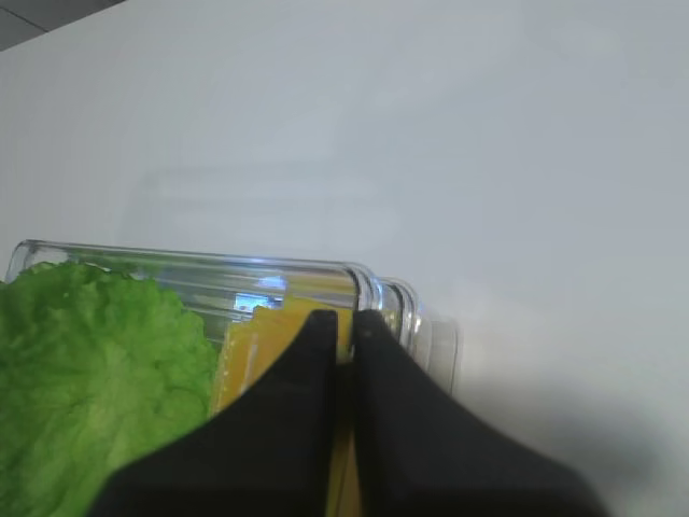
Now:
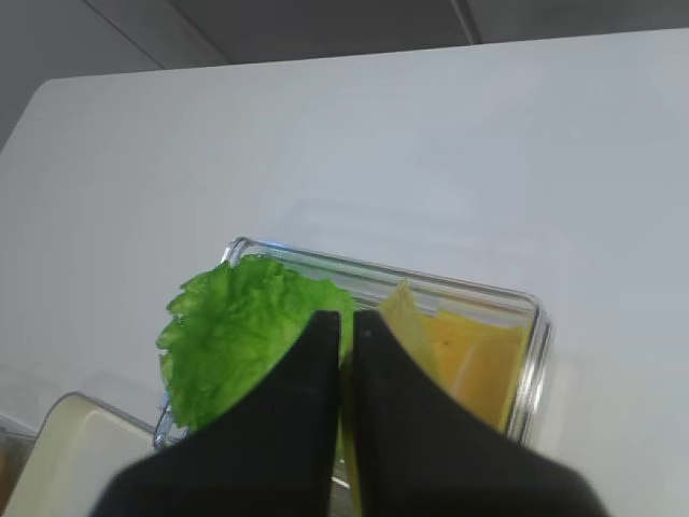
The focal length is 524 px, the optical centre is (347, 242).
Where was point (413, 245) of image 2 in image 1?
[274, 206]
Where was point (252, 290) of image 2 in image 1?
[52, 311]
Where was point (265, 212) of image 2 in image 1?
[114, 197]
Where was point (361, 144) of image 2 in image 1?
[207, 85]
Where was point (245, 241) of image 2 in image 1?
[30, 246]
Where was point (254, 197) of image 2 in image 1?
[102, 180]
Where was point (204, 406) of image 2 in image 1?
[2, 482]
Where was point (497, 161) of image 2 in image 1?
[363, 68]
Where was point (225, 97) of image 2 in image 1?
[69, 63]
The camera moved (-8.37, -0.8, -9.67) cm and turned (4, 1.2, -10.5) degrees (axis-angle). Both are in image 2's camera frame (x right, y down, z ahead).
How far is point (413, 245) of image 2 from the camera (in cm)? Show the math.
Match in image 1: (274, 206)
Lens distortion: small
Without the rotation = (274, 206) rotated by (-4, -1.2, 10.5) degrees = (268, 229)
Disparity in x = 268 − 413 = -145 px
Pixels from centre = 268 − 347 = -79 px
Depth = (focal length × move right − pixels from centre × move ahead) / disparity = (524 × (-8.37) − (-79) × (-9.67)) / (-145) = (-4385.88 − 763.93) / (-145) = -5149.81 / (-145) = 35.5 cm
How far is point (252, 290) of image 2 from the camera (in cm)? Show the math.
Match in image 1: (52, 311)
Lens distortion: small
Without the rotation = (52, 311) rotated by (-4, -1.2, 10.5) degrees = (24, 292)
Disparity in x = 24 − 252 = -228 px
Pixels from centre = 24 − 347 = -323 px
Depth = (focal length × move right − pixels from centre × move ahead) / disparity = (524 × (-8.37) − (-323) × (-9.67)) / (-228) = (-4385.88 − 3123.41) / (-228) = -7509.29 / (-228) = 32.9 cm
